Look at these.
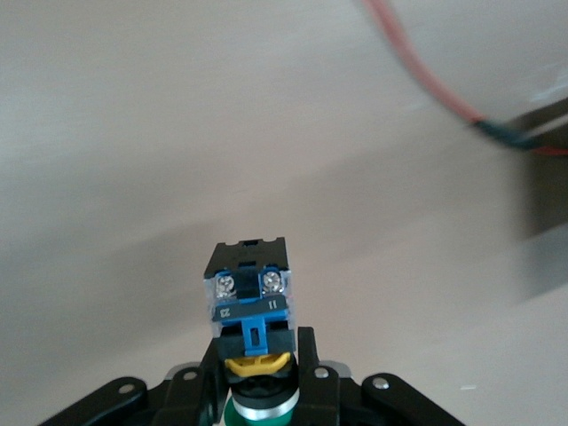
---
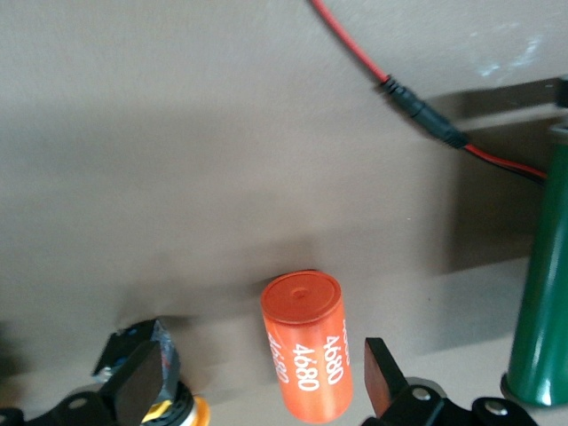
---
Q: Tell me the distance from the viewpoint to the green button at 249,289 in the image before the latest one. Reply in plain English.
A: Roughly 11.7 cm from the viewpoint.
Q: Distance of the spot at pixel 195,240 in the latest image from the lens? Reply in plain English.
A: About 19.4 cm.
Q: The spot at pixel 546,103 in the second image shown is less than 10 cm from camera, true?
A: nope
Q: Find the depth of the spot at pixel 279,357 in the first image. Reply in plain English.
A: 12.1 cm.
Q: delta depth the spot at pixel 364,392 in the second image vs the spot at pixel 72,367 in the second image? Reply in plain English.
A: About 5.3 cm further away.
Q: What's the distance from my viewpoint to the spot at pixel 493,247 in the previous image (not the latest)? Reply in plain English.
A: The depth is 31.1 cm.
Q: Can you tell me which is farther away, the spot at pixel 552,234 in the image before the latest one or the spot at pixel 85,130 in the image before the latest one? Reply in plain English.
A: It would be the spot at pixel 552,234 in the image before the latest one.
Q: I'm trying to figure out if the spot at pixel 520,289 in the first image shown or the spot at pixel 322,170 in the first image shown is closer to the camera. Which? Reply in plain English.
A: The spot at pixel 322,170 in the first image shown is nearer.
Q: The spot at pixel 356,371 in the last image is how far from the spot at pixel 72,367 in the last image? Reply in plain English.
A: About 19.3 cm, straight-line.
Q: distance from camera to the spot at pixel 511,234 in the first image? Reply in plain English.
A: It's 31.0 cm away.
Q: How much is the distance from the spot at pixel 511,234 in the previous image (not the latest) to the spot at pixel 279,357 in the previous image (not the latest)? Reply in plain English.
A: It's about 28.2 cm.
